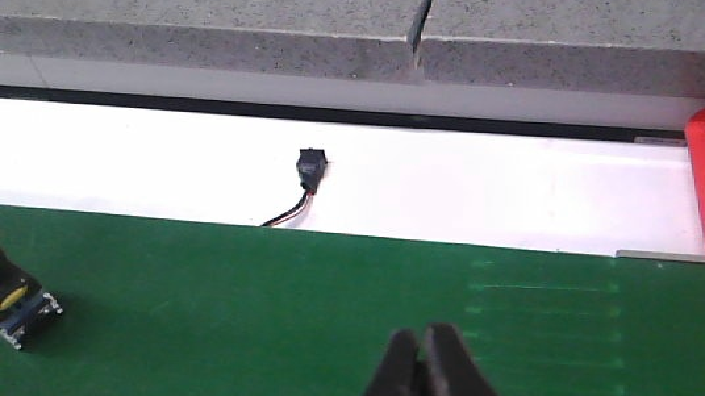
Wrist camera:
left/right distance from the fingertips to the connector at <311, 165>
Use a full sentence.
The sideways correction needed to align the end effector with the connector at <311, 165> is 0.089 metres to the left.
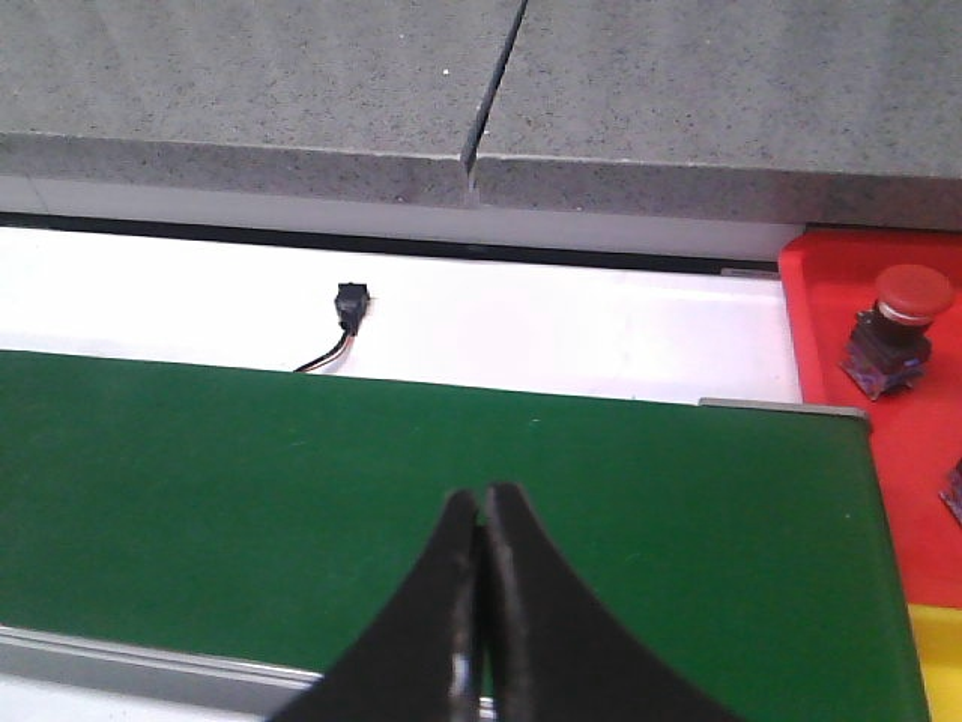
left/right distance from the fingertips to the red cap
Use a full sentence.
The sideways correction needed to align the end effector with the red cap is 0.225 metres to the right.
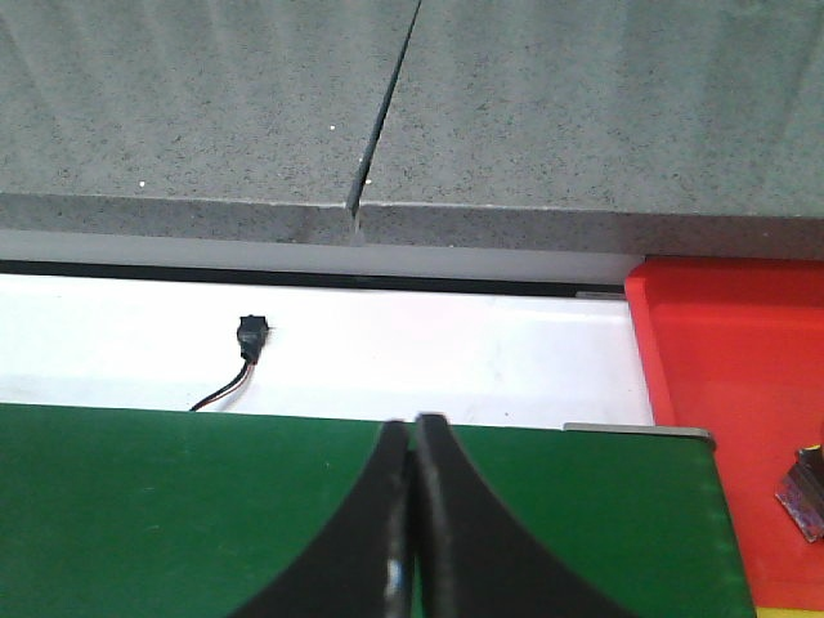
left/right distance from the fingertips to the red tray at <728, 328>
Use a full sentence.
The sideways correction needed to align the end effector with the red tray is 0.237 metres to the right.
